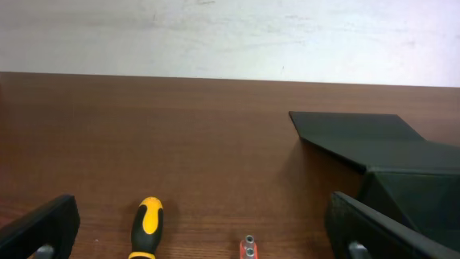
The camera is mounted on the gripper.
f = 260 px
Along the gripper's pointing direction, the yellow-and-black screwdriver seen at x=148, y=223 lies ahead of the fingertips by 4 in.
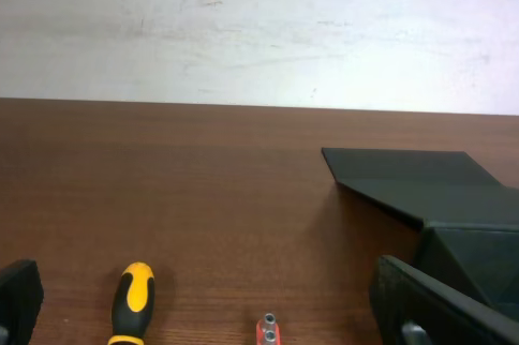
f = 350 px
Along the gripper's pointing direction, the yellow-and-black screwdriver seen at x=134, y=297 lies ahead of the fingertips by 4 in.
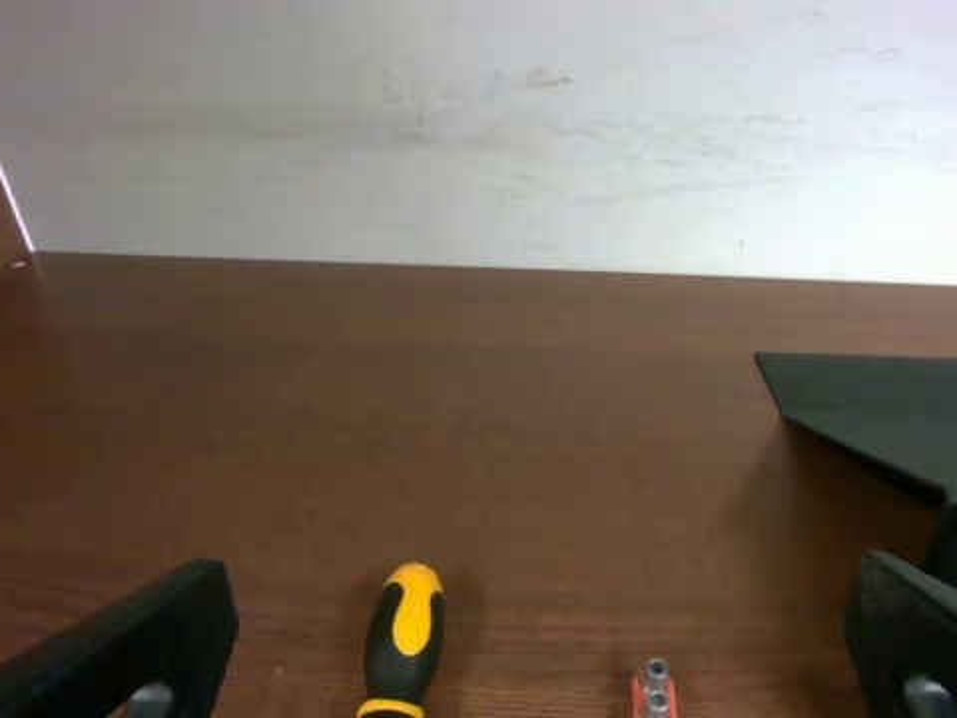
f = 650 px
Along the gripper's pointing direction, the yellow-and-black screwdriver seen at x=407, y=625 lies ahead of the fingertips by 4 in.
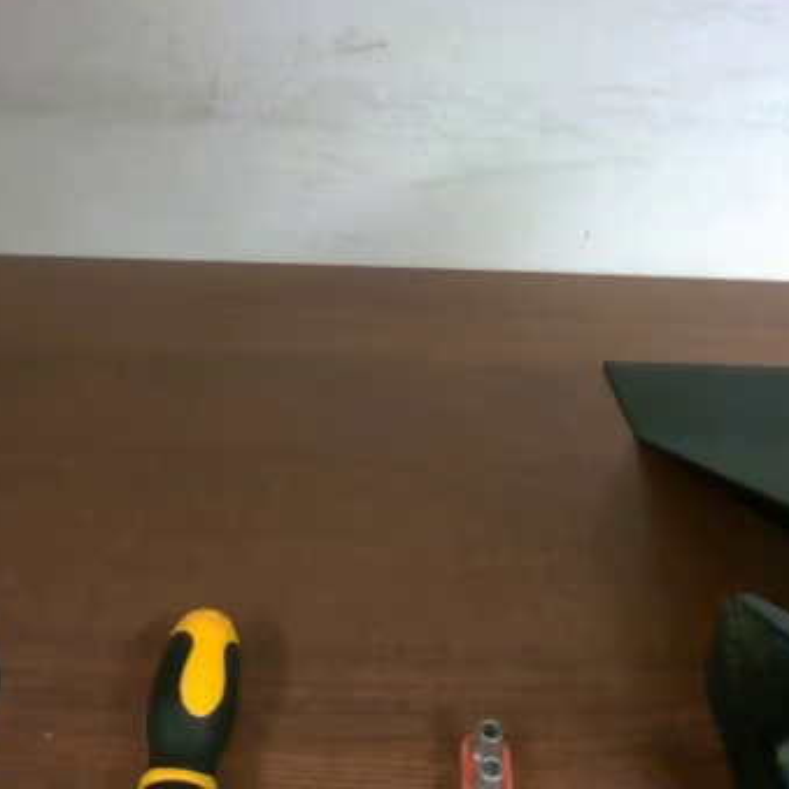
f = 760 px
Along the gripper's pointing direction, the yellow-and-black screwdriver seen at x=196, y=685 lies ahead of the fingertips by 4 in.
